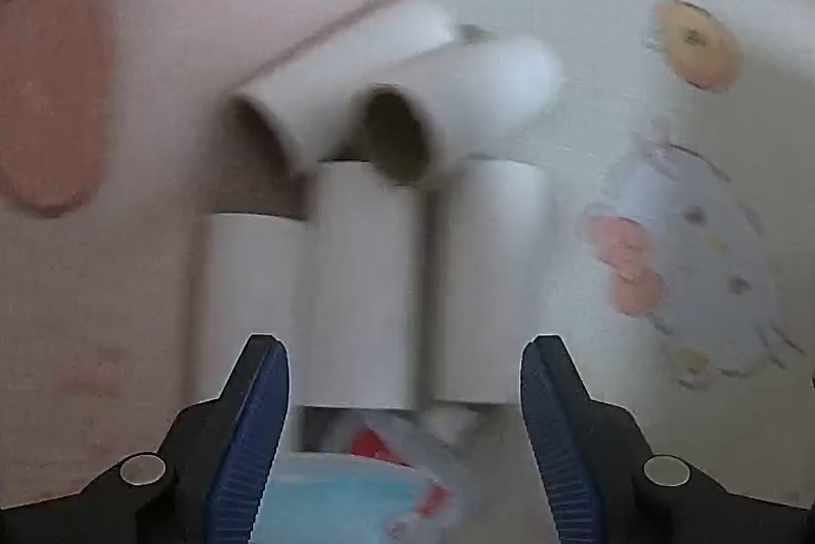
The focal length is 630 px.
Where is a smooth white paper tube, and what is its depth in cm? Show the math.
Position in the image: (367, 220)
Edges: (356, 407), (371, 167)
Apparent size = √((371 − 356)² + (407 − 167)²) = 240 px
True size ≈ 10.2 cm
Depth = focal length × true size / apparent size = 630 × 10.2 / 240 = 26.8 cm
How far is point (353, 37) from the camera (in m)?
0.282
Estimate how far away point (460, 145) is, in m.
0.253
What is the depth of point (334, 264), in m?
0.264
